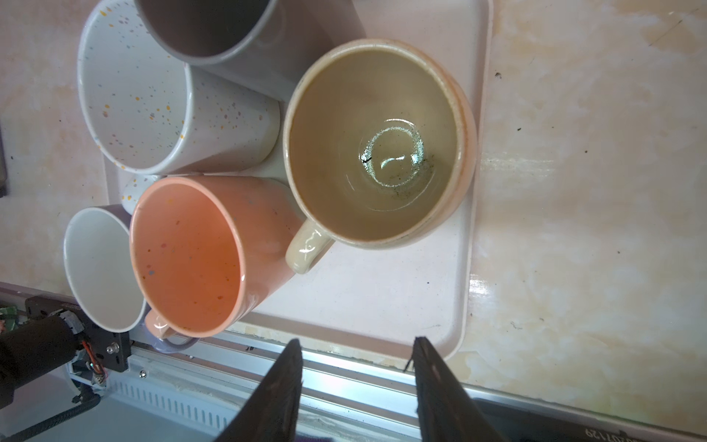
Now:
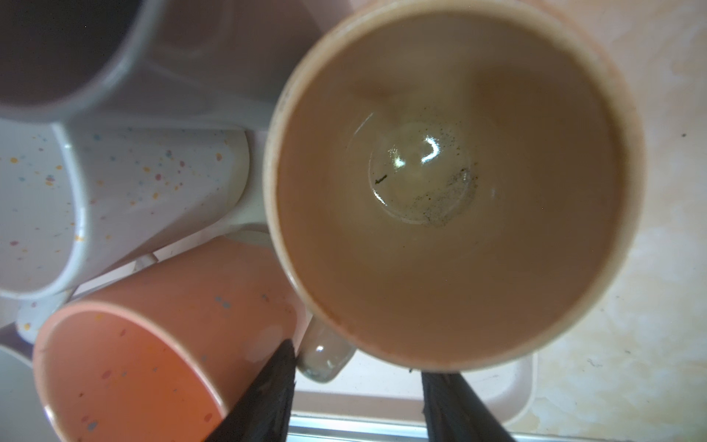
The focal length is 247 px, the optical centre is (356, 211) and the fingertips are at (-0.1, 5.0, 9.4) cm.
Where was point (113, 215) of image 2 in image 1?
[200, 130]
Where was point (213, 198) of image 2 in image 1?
[251, 145]
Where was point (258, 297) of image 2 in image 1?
[270, 210]
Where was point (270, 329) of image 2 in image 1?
[273, 243]
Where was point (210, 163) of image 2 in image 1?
[255, 119]
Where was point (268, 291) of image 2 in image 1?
[277, 209]
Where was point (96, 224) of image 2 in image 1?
[192, 131]
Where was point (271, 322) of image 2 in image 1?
[274, 239]
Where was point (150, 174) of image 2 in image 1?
[222, 112]
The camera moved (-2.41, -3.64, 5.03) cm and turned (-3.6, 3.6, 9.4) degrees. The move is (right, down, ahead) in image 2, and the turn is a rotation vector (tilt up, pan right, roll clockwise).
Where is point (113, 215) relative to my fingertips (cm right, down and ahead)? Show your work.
Match in image 1: (200, 130)
Lens distortion: small, but non-square pixels can throw off triangulation
Depth ≈ 7.9 cm
Right of the camera = (x - centre x) · depth / focal length = (113 - 356) · 7.9 / 247 = -7.8 cm
Down from the camera = (y - centre y) · depth / focal length = (215 - 211) · 7.9 / 247 = 0.1 cm
From the fingertips = (right, down, depth) - fingertips = (-7.8, 0.1, 7.9) - (-0.1, 5.0, 9.4) = (-7.7, -4.9, -1.5) cm
Between the fingers? no
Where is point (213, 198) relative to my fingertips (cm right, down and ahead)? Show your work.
Match in image 1: (251, 145)
Lens distortion: small, but non-square pixels can throw off triangulation
Depth ≈ 12.3 cm
Right of the camera = (x - centre x) · depth / focal length = (213 - 356) · 12.3 / 247 = -7.1 cm
Down from the camera = (y - centre y) · depth / focal length = (198 - 211) · 12.3 / 247 = -0.6 cm
From the fingertips = (right, down, depth) - fingertips = (-7.1, -0.6, 12.3) - (-0.1, 5.0, 9.4) = (-7.0, -5.6, 2.9) cm
Between the fingers? no
